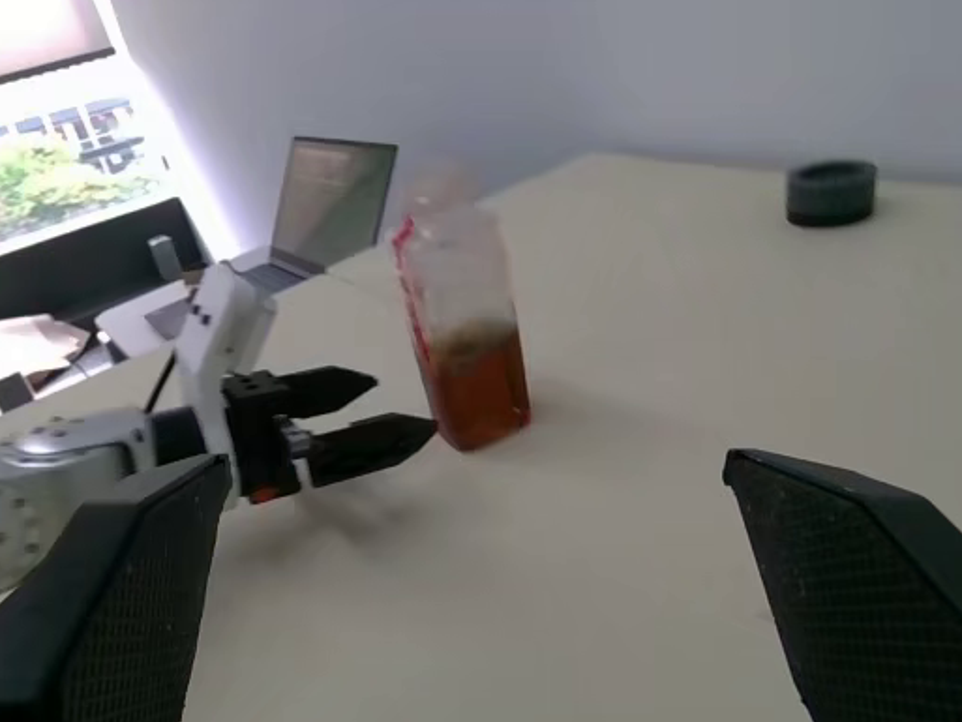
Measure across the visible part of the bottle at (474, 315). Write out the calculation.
Actual size ≈ 6.1 cm
Endpoints: (408, 329), (515, 307)
Apparent size = √((515 - 408)² + (329 - 307)²) = 109 px
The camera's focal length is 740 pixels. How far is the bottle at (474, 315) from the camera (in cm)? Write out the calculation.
Depth = focal length × actual size / apparent size = 740 × 6.1 / 109 = 41.4 cm
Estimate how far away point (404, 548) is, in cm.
38.6
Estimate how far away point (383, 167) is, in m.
1.058
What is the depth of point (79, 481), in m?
0.328
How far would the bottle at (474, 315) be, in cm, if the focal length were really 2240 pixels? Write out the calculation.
Depth = focal length × actual size / apparent size = 2240 × 6.1 / 109 = 125.4 cm
